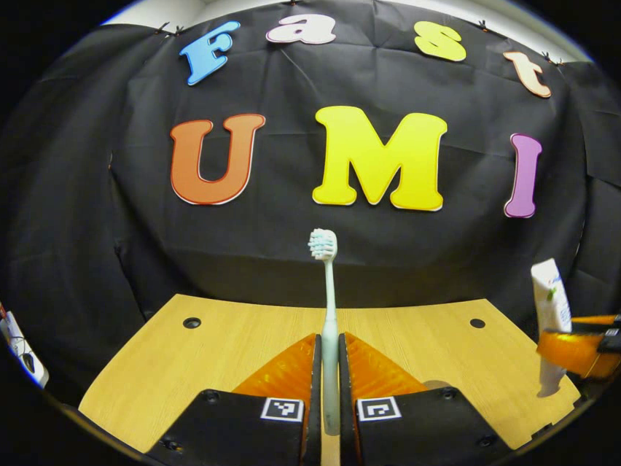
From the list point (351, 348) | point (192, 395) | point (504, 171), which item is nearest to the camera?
point (351, 348)

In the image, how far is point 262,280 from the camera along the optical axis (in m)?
0.622

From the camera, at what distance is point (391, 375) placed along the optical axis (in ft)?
0.273

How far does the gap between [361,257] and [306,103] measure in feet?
1.580

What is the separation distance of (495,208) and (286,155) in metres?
0.597

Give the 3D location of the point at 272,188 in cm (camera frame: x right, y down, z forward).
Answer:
(-9.7, -12.6, 56.8)

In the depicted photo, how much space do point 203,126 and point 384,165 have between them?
0.505 m

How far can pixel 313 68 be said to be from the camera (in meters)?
0.509

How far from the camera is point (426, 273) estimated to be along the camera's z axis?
58.3cm

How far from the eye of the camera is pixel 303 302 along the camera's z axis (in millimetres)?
634

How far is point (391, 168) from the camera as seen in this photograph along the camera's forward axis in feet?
1.744

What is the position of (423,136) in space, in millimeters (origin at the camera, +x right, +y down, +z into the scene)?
(287, -290, 508)

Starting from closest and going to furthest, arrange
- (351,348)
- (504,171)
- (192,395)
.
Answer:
(351,348), (192,395), (504,171)

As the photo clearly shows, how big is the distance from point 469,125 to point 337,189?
441mm

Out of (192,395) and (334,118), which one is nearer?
(192,395)

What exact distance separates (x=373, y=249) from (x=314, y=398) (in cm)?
53.2

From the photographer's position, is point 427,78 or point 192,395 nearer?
point 192,395

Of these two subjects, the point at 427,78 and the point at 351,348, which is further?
the point at 427,78

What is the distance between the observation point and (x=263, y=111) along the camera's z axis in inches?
21.17

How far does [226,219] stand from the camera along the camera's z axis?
584 mm

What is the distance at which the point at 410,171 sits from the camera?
52.7 cm

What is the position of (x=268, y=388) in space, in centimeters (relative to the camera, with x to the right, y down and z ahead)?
(-2.0, 7.3, 7.6)

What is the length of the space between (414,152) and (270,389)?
1.989ft
